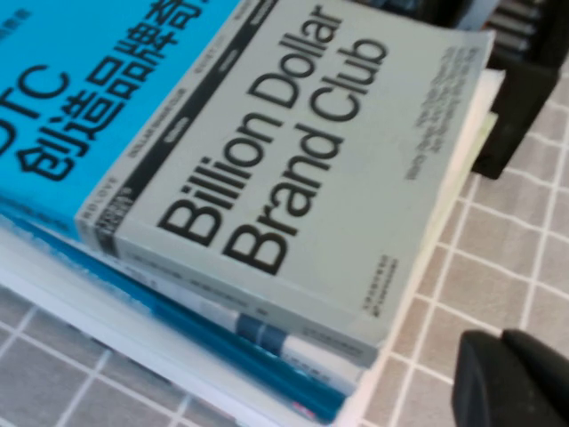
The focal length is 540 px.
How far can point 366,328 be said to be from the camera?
0.18 metres

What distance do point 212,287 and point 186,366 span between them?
0.06m

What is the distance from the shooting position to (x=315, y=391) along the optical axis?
0.21 m

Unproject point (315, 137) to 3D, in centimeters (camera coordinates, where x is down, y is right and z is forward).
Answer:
(-3.7, 1.4, 23.0)

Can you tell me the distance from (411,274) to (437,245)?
0.14 meters

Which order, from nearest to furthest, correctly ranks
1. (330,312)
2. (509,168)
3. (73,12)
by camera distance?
(330,312)
(73,12)
(509,168)

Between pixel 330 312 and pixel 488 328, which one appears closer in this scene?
pixel 330 312

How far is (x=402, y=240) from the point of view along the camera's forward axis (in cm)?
20.3

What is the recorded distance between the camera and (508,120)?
31.2 centimetres

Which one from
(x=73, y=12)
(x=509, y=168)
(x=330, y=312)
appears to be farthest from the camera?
(x=509, y=168)

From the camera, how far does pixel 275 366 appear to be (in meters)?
0.22

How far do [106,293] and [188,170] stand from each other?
7.2cm

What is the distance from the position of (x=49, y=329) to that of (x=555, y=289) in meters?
0.28

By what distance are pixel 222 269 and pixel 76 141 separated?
0.08 m

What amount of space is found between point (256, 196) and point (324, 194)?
0.088 ft

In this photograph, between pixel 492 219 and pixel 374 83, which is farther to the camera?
pixel 492 219

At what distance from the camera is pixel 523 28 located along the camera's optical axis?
44.2 centimetres

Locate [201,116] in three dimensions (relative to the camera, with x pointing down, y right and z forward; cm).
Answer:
(-4.7, -3.5, 23.2)

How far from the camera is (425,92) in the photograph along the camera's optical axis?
247 millimetres

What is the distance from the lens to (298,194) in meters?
0.21

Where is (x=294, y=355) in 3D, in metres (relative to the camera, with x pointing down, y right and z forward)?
(0.050, 0.005, 0.206)

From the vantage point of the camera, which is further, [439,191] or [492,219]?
[492,219]

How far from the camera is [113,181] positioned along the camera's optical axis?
212mm
